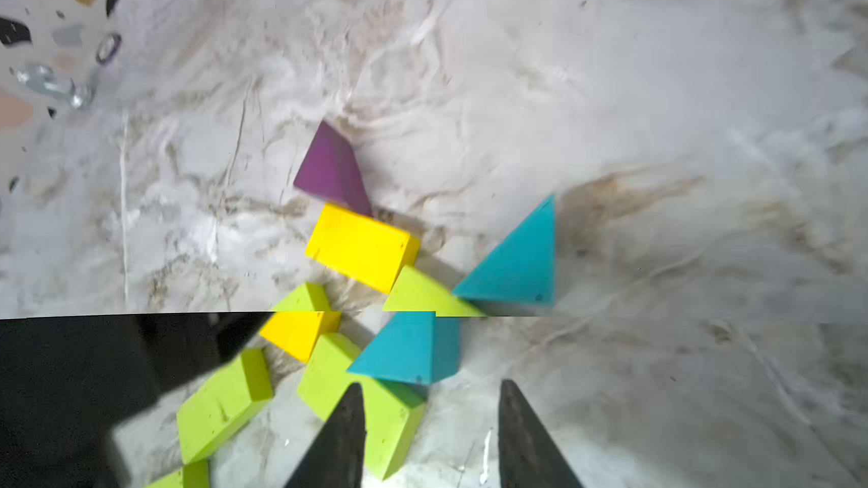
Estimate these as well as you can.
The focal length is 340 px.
The along-axis distance from the fingertips to the teal triangle seen at (405, 345) works out to 4.3 cm.
Relative to my fingers, the teal triangle seen at (405, 345) is on my left.
